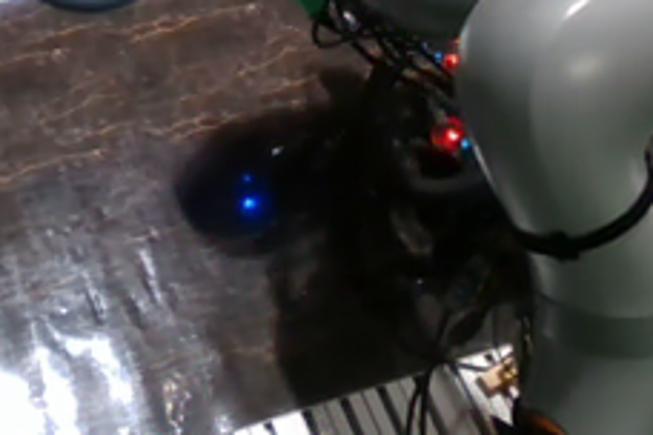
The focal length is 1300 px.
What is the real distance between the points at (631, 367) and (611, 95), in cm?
21.1
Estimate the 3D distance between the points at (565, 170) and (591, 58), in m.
0.07
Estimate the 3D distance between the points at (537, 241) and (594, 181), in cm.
7.9
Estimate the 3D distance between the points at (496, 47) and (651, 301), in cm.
21.3
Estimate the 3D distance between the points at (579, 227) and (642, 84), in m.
0.10
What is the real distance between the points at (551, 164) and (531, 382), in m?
0.21
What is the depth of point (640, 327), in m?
0.89
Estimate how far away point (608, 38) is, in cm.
79.9
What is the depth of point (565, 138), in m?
0.82
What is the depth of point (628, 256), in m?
0.87
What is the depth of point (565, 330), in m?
0.93
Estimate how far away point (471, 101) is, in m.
0.85
